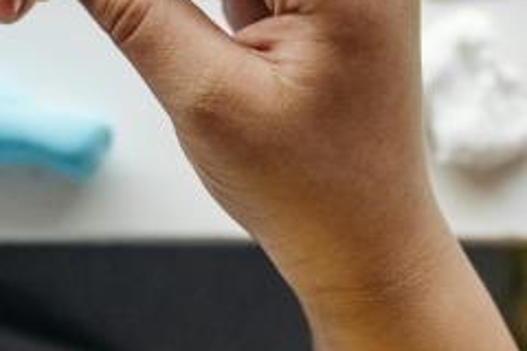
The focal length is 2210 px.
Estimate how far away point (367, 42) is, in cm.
54.7
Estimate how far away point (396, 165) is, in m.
0.563
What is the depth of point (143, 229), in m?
0.646
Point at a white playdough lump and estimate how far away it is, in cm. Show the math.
Location: (473, 97)
Edge pixels: (451, 16), (492, 167)
Apparent size = √((492 − 451)² + (167 − 16)²) = 156 px
Actual size ≈ 4.5 cm
Distance = focal length × actual size ÷ apparent size = 2210 × 4.5 ÷ 156 = 63.8 cm
